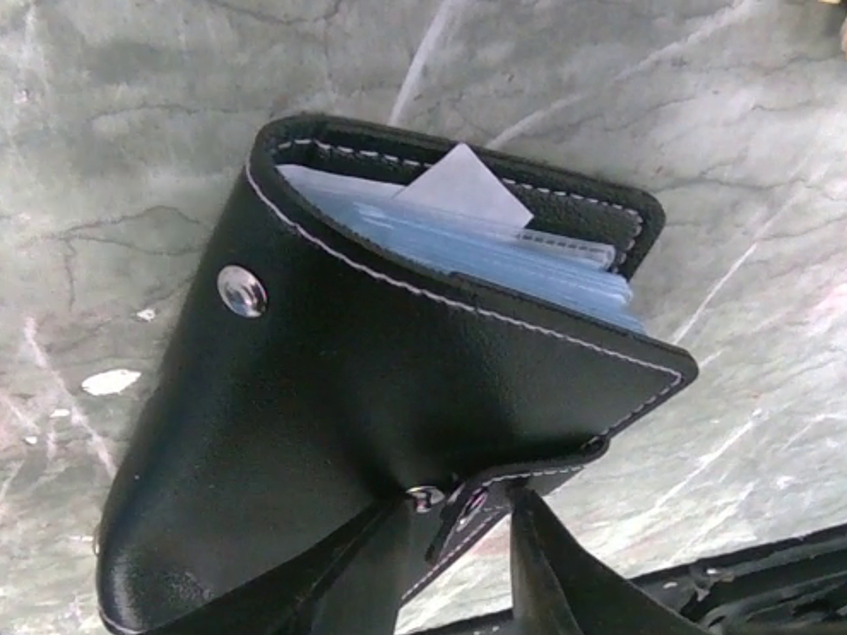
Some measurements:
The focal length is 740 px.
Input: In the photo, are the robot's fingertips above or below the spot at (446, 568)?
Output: above
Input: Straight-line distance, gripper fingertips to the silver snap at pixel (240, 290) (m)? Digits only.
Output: 0.074
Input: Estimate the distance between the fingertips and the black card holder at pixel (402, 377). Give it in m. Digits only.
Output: 0.053
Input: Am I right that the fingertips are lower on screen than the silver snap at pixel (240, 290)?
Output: yes
